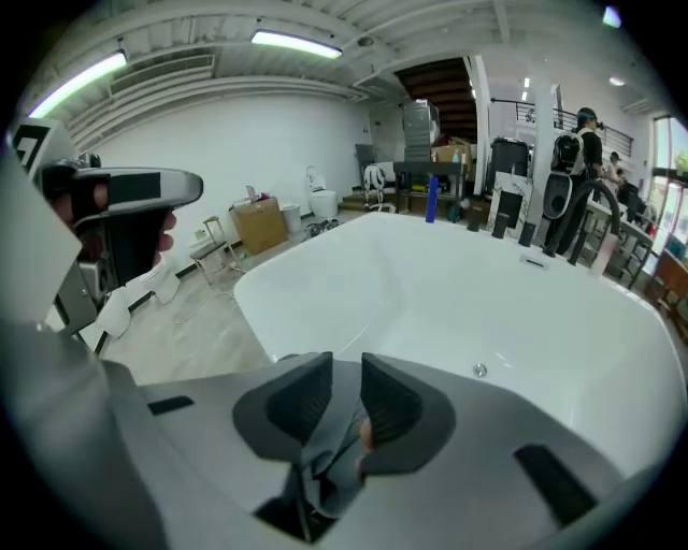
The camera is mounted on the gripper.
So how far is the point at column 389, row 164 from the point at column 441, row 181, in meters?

The distance is about 1.002 meters.

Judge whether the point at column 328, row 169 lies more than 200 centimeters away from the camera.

Yes.

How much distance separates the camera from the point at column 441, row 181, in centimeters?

About 249.9 centimeters.

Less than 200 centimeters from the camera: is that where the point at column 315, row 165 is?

No.

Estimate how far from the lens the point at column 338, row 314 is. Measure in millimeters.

About 656 millimeters from the camera.

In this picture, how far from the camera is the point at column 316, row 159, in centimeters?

Maybe 292.7 centimeters.

